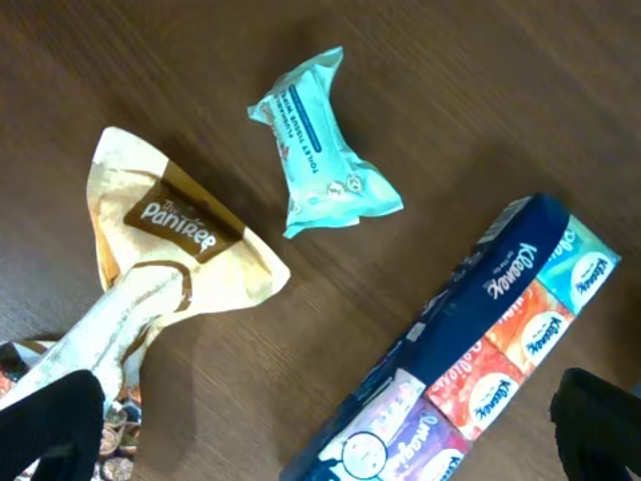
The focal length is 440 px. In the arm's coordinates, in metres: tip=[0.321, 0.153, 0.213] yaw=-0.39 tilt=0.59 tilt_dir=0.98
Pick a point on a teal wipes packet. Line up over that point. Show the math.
Teal wipes packet: at (339, 191)
Going straight down, the gripper lands at: (302, 323)
Gap right in the image ≈ 0.021 m
Gap up in the image ≈ 0.089 m
Image right, in the arm's axes = (cos(yaw), sin(yaw)) = (cos(-0.39), sin(-0.39)) = (0.925, -0.380)
Image up, in the arm's axes = (-sin(yaw), cos(yaw)) = (0.380, 0.925)
Move = gap right × image right + gap up × image up = 0.021 × (0.925, -0.380) + 0.089 × (0.380, 0.925) = (0.053, 0.074) m
Target = tip + move = (0.321, 0.153) + (0.053, 0.074) = (0.374, 0.227) m
Length of the move = √(0.053² + 0.074²) = 0.091 m
Lined up already (within 0.02 m)? 0.091 ≥ 0.02, so no
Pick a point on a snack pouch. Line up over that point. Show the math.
Snack pouch: at (188, 266)
Going straight down, the gripper lands at: (302, 323)
Gap right in the image ≈ -0.073 m
Gap up in the image ≈ 0.038 m
Image right, in the arm's axes = (cos(yaw), sin(yaw)) = (cos(-0.39), sin(-0.39)) = (0.925, -0.380)
Image up, in the arm's axes = (-sin(yaw), cos(yaw)) = (0.380, 0.925)
Move = gap right × image right + gap up × image up = -0.073 × (0.925, -0.380) + 0.038 × (0.380, 0.925) = (-0.053, 0.063) m
Target = tip + move = (0.321, 0.153) + (-0.053, 0.063) = (0.268, 0.216) m
Length of the move = √((-0.053)² + 0.063²) = 0.082 m
Lined up already (within 0.02 m)? 0.082 ≥ 0.02, so no
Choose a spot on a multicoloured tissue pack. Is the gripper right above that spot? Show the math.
Multicoloured tissue pack: at (434, 393)
Going straight down, the gripper lands at: (302, 323)
Gap right in the image ≈ 0.080 m
Gap up in the image ≈ -0.037 m
Image right, in the arm's axes = (cos(yaw), sin(yaw)) = (cos(-0.39), sin(-0.39)) = (0.925, -0.380)
Image up, in the arm's axes = (-sin(yaw), cos(yaw)) = (0.380, 0.925)
Move = gap right × image right + gap up × image up = 0.080 × (0.925, -0.380) + (-0.037) × (0.380, 0.925) = (0.060, -0.065) m
Target = tip + move = (0.321, 0.153) + (0.060, -0.065) = (0.381, 0.088) m
Length of the move = √(0.060² + (-0.065)²) = 0.088 m
Lined up (within 0.02 m)? 0.088 ≥ 0.02, so no
